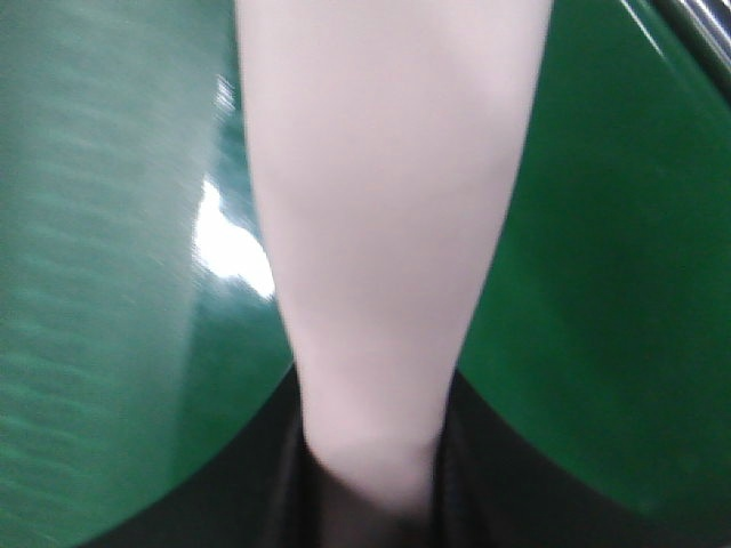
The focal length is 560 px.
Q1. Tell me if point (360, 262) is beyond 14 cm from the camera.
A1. No.

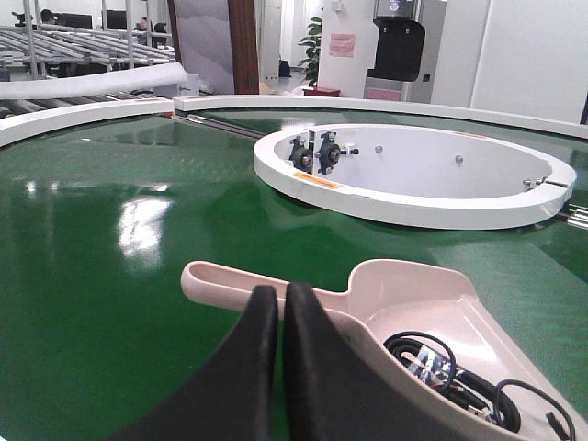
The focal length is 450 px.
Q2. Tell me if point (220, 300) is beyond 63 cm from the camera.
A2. No.

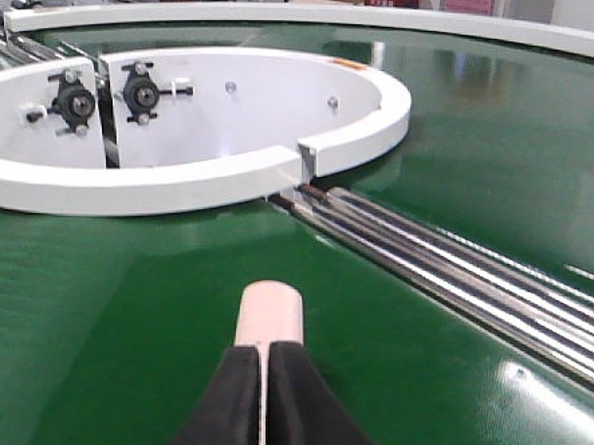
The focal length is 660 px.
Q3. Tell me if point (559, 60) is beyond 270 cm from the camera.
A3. No.

